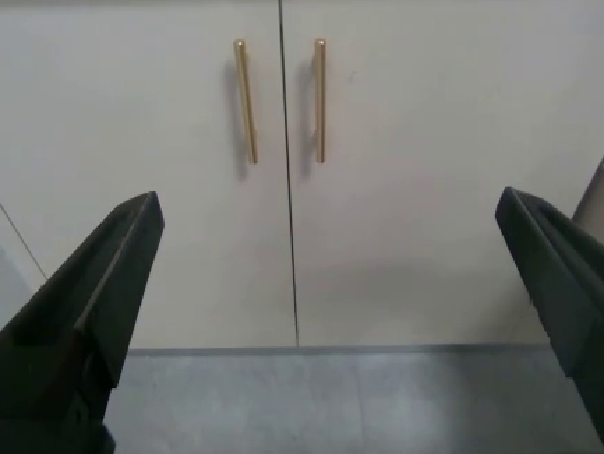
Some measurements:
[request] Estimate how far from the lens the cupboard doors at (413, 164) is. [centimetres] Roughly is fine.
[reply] 62
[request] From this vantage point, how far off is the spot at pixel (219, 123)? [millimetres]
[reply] 578
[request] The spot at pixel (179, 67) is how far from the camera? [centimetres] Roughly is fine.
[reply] 53
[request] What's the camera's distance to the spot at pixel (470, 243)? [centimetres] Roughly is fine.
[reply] 72
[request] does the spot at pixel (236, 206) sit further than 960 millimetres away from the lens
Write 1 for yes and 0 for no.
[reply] 0
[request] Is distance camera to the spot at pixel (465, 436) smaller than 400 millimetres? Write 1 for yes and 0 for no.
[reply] 0
